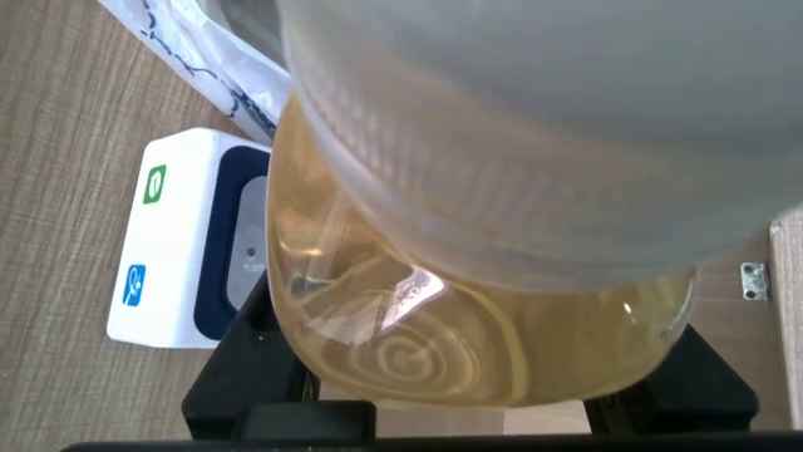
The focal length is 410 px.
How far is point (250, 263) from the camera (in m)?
0.192
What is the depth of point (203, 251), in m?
0.175
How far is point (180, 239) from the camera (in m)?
0.174
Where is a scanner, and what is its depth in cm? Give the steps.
Pixel: (188, 258)
Opposite edges: (174, 348), (220, 131)
Size in the image = √((220 - 174)² + (348 - 131)²) = 222 px
True size ≈ 9.4 cm
Distance = focal length · true size / size in the image = 410 · 9.4 / 222 = 17.4 cm
